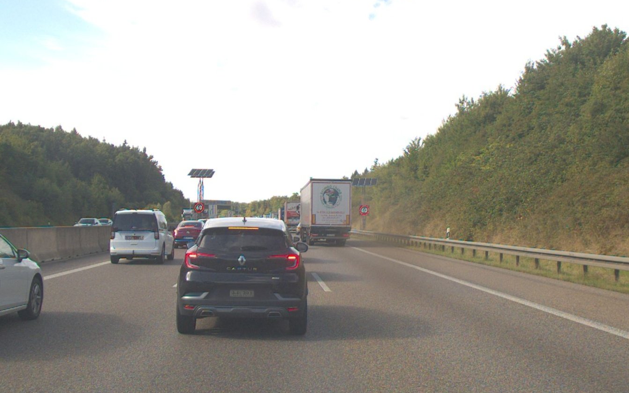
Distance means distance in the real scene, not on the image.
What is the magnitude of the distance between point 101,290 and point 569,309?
9.60 metres

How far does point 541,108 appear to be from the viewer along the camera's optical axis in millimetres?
63578

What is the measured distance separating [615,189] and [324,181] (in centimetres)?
1865

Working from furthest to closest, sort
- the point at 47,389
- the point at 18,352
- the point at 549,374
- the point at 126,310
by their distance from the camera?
the point at 126,310 > the point at 18,352 > the point at 549,374 > the point at 47,389

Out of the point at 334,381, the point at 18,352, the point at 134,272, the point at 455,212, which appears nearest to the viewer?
the point at 334,381

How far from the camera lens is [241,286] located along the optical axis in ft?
31.9

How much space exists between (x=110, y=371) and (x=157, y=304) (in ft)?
20.4

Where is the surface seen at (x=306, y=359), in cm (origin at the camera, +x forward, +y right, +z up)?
(849, -10, -176)

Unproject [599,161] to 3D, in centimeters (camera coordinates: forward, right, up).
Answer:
(3985, 1487, 174)

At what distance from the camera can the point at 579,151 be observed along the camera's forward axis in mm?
42678

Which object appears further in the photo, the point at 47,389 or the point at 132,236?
the point at 132,236

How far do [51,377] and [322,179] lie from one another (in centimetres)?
3941

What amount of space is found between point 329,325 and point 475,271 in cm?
1396

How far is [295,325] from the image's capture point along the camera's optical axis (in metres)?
10.1

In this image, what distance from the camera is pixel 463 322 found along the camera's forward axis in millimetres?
11772

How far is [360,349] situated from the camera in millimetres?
9160

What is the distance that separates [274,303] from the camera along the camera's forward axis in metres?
9.68

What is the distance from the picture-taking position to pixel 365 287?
17.8m

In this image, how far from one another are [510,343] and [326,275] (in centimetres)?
1210

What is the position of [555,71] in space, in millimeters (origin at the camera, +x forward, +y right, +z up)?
(64775, 20344, 10095)

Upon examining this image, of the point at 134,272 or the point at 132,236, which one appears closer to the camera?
the point at 134,272

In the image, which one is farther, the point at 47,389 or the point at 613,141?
the point at 613,141

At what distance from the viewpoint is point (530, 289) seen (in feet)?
58.5
